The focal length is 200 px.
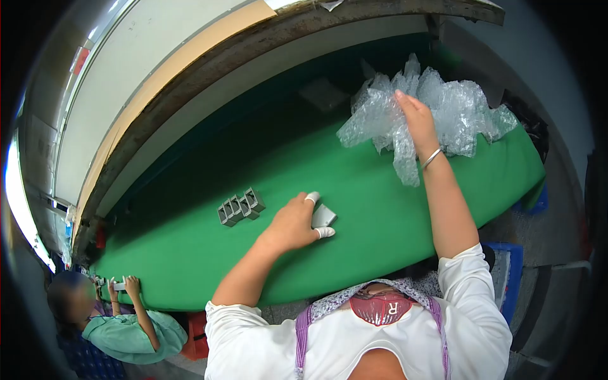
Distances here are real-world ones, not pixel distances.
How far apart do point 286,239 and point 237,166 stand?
0.341 meters

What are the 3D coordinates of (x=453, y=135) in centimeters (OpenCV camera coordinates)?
(31.7, -13.3, 30.5)

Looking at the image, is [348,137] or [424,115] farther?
[348,137]

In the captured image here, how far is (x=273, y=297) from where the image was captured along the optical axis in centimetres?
39.0

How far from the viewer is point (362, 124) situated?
0.288m

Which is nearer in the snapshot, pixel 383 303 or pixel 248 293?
pixel 383 303

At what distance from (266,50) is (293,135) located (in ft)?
0.987

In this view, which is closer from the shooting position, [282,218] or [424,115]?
[424,115]

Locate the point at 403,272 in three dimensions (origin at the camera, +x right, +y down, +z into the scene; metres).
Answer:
(0.273, 0.201, 0.451)

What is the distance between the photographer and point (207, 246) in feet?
1.743

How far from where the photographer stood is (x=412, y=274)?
520 mm

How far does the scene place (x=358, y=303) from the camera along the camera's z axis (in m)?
0.243

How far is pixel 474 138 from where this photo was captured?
266 millimetres

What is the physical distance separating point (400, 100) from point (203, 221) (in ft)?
2.003

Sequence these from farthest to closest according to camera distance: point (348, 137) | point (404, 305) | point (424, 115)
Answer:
point (348, 137), point (424, 115), point (404, 305)

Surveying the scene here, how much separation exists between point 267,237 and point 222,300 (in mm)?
165

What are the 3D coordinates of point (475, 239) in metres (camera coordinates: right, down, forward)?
(0.312, 0.074, 0.243)

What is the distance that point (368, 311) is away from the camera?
0.225 m

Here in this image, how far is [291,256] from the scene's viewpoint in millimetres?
399

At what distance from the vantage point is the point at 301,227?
0.336 meters

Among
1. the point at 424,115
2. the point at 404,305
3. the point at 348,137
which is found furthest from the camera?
the point at 348,137

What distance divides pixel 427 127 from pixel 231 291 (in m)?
0.441

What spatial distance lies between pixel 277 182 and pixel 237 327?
13.72 inches
